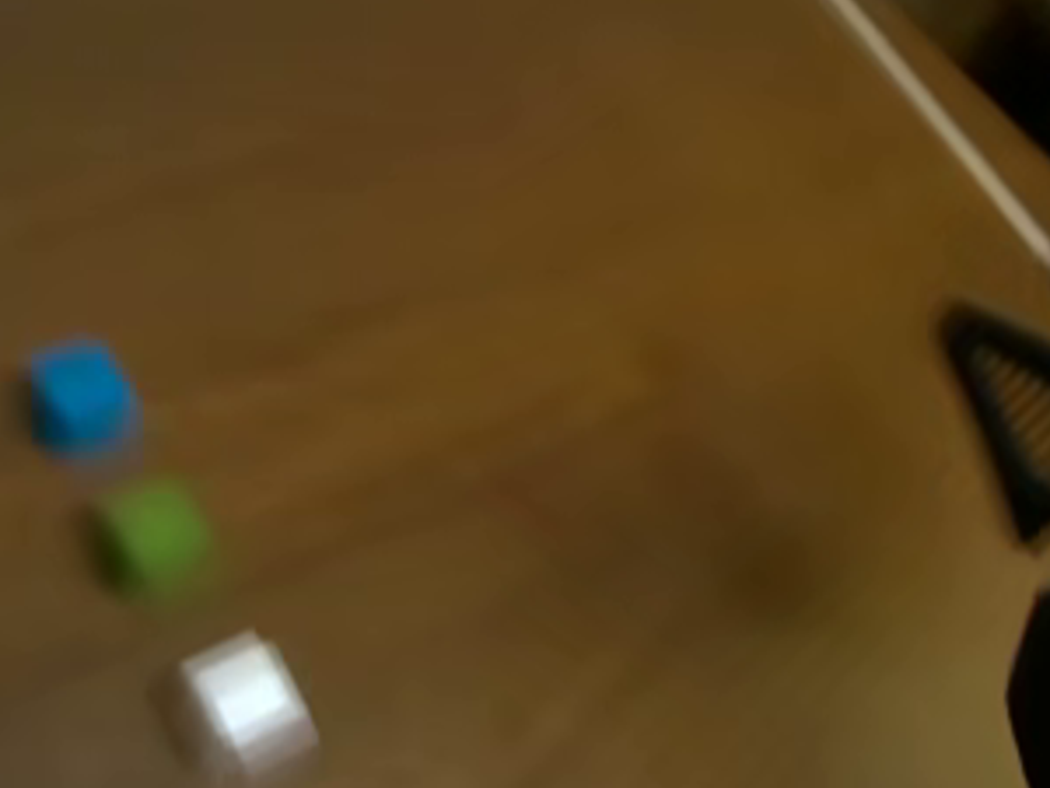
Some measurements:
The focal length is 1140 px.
**Please work out how wide the white cube at (250, 730) is. Tell me briefly.**
3.7 cm

**What does the green cube at (155, 541) measure across? Tell me briefly.**
Maybe 3.6 cm.

